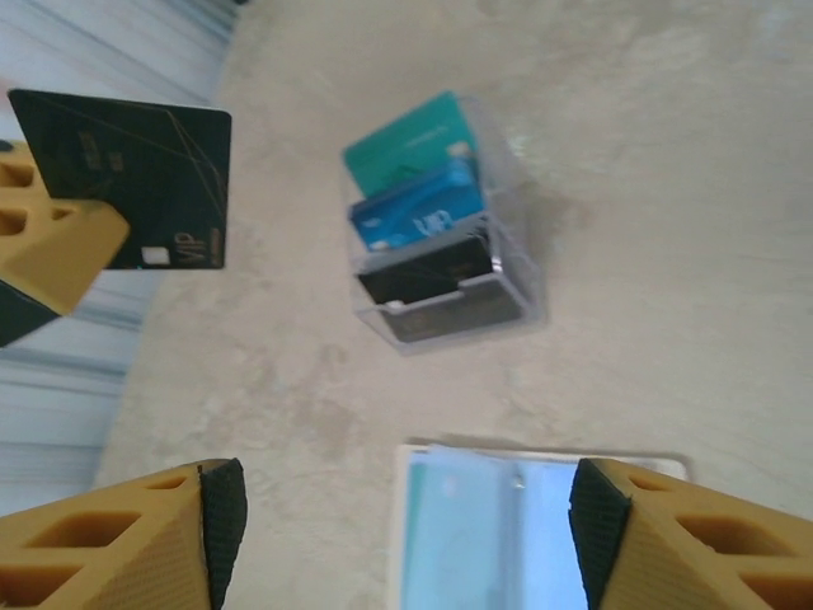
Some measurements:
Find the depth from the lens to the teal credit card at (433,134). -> ~278 mm
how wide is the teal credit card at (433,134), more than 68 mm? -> no
